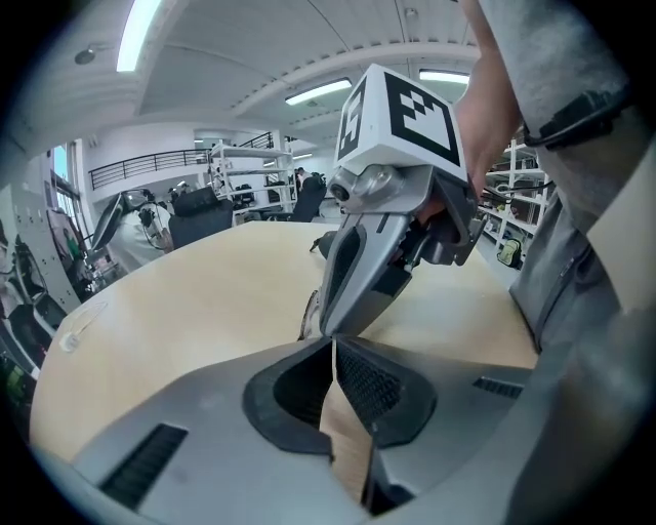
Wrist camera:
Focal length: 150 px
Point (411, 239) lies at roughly 11.2 cm from the camera.
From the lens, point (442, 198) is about 9.4 cm away.
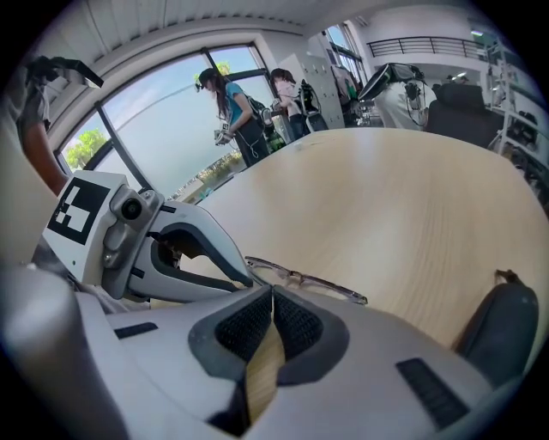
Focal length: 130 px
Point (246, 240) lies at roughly 23.1 cm from the camera.
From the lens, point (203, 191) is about 102.6 cm away.
